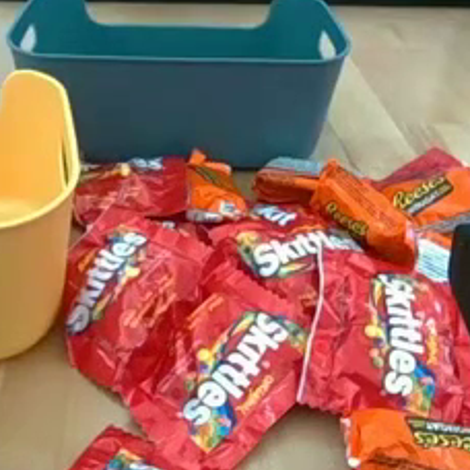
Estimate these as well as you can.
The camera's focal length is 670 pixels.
For the red candy packet near x=215, y=396 and the teal bin near x=219, y=89, which is farther from the camera?
Answer: the teal bin
Measure the straight-line distance from the teal bin near x=219, y=89 to the red candy packet near x=215, y=396. In centimetres, please.
Answer: roughly 17.5 centimetres
Can you estimate how wide the red candy packet near x=215, y=396 actually is (centimetres)?
Answer: roughly 5.2 centimetres
